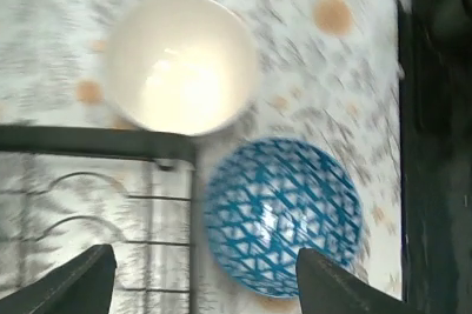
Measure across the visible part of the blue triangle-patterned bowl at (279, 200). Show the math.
Physical size ≈ 11.5 cm
Edges: (213, 253), (348, 175)
Size in the image = √((348 - 213)² + (253 - 175)²) = 156 px
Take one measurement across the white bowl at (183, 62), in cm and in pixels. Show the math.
Physical size ≈ 11.4 cm
Edges: (106, 53), (257, 73)
Size in the image = √((257 - 106)² + (73 - 53)²) = 152 px
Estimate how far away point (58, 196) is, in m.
0.37
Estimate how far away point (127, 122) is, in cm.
39.1
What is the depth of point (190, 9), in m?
0.36
